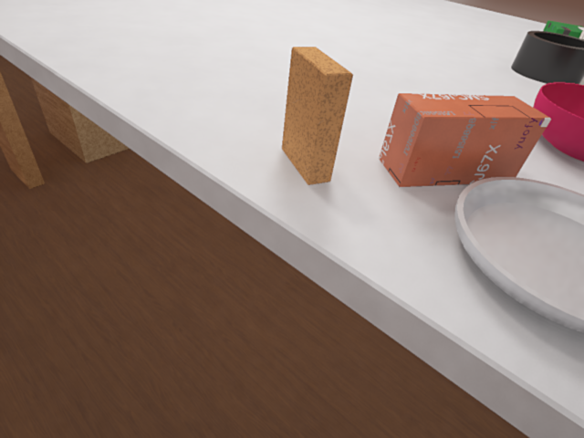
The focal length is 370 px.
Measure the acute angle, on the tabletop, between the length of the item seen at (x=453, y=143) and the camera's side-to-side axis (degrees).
12°
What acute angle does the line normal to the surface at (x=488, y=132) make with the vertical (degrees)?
90°
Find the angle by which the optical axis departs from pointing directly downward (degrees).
50°
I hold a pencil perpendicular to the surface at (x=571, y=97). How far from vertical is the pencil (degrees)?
78°
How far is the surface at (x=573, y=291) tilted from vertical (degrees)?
90°
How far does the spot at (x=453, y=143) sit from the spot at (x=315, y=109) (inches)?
4 inches
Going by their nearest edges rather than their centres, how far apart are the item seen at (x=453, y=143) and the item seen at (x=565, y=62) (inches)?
12 inches
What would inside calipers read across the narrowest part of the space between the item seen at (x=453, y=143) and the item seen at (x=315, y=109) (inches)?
2 inches
